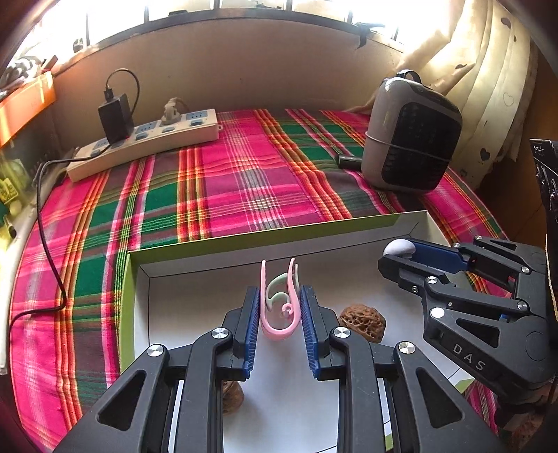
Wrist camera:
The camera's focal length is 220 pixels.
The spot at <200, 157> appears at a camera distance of 0.24 m.
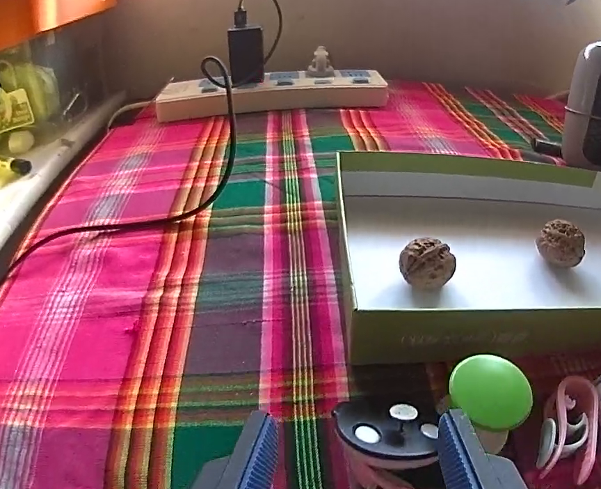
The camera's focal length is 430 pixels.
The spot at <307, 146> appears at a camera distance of 0.37 m.
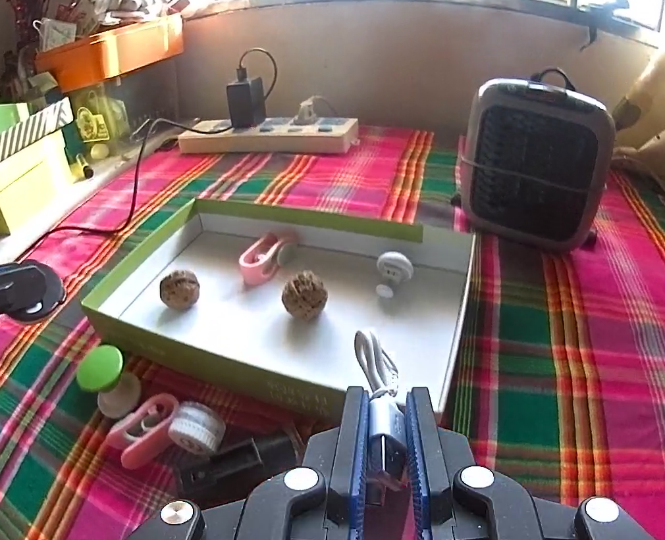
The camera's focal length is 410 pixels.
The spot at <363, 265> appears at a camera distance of 0.30 m.
